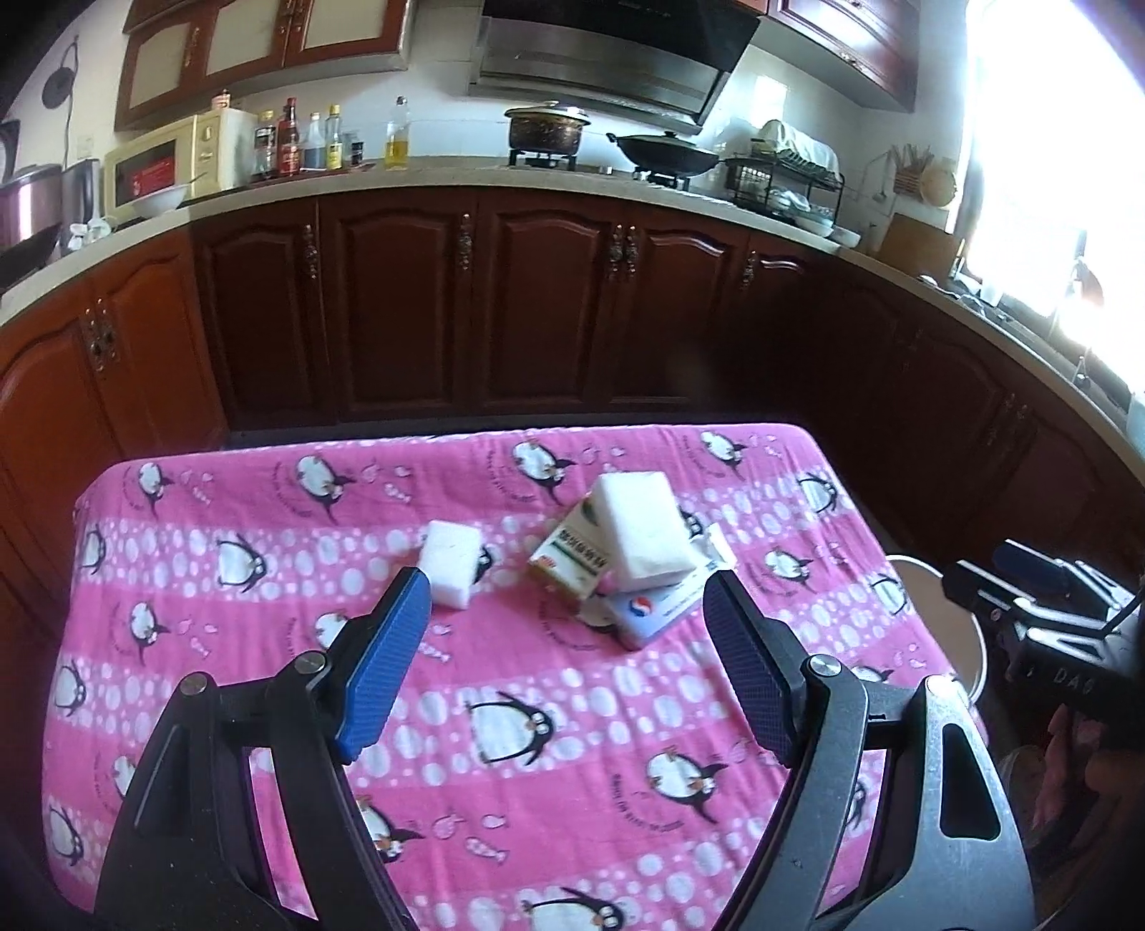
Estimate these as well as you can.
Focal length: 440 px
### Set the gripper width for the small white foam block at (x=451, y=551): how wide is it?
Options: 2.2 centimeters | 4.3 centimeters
4.3 centimeters

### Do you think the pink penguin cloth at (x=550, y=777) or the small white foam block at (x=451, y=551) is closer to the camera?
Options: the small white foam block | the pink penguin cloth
the pink penguin cloth

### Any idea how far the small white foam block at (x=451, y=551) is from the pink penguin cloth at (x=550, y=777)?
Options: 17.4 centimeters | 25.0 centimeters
17.4 centimeters

